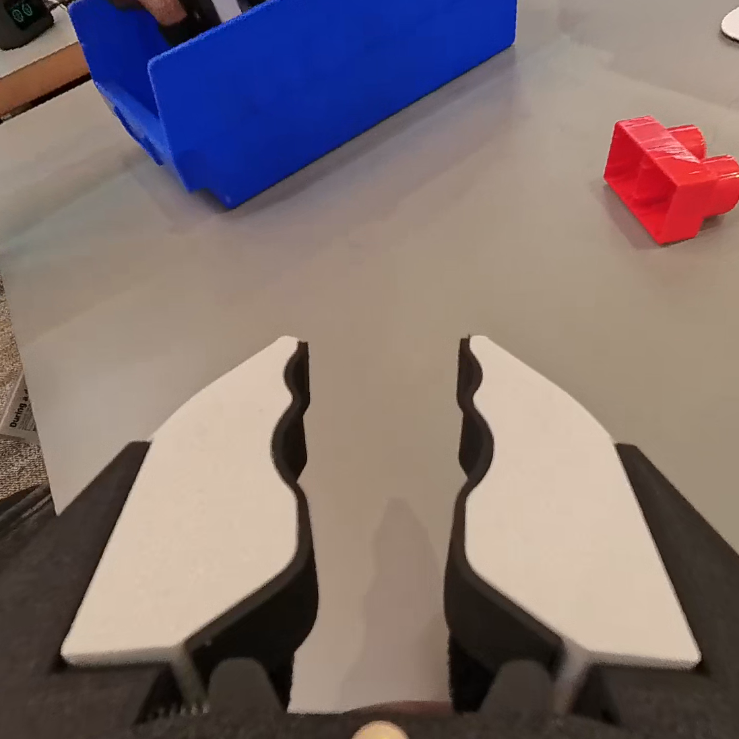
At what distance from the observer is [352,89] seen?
0.38 metres

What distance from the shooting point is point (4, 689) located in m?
0.06

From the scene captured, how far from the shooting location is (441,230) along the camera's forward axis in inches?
12.26

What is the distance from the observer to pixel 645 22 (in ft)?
1.32

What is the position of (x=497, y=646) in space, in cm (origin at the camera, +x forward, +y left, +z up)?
(6.9, -1.7, -3.6)

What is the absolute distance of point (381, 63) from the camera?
375 mm

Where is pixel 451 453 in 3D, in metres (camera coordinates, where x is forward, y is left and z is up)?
(0.218, -0.035, -0.035)

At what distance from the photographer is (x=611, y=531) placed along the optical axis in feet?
0.24

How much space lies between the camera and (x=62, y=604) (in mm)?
67

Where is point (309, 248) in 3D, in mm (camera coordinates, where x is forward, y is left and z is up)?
(333, 34, 72)

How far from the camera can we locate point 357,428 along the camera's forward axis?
0.784 feet

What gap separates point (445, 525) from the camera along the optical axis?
0.656 ft
